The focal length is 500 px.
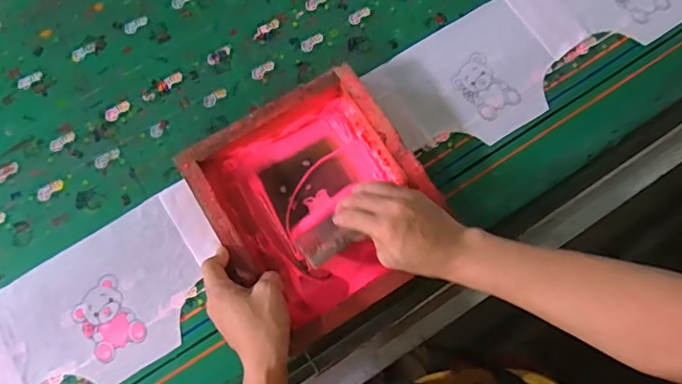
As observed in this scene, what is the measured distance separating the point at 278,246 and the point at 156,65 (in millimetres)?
295

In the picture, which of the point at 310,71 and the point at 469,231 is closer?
the point at 469,231

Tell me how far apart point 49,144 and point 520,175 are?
23.38 inches

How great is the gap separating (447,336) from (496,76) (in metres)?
0.51

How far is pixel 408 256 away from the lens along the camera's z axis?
0.49 meters

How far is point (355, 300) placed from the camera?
0.54 meters

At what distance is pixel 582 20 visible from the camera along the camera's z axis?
0.68 metres

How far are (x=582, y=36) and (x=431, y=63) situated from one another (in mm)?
208

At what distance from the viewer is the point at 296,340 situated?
553 millimetres

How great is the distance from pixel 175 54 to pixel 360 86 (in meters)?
0.26

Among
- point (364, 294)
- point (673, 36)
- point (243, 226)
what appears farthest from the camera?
point (673, 36)

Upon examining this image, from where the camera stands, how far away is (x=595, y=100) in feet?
2.12

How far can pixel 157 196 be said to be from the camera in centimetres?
60.7

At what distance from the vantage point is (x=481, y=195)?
61.2 centimetres

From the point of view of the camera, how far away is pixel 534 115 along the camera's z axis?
63.6cm

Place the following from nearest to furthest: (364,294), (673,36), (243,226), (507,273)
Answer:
(507,273) → (364,294) → (243,226) → (673,36)

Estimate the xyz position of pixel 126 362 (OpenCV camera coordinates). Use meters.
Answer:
(-0.242, 0.192, 0.559)

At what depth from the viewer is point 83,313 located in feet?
1.88

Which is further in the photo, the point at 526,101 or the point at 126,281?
the point at 526,101

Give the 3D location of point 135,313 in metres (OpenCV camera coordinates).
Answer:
(-0.236, 0.140, 0.571)

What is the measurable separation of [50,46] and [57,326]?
0.36 m

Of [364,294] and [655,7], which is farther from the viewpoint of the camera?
[655,7]

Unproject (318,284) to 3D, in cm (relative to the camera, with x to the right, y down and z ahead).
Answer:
(-2.6, 10.9, 58.3)
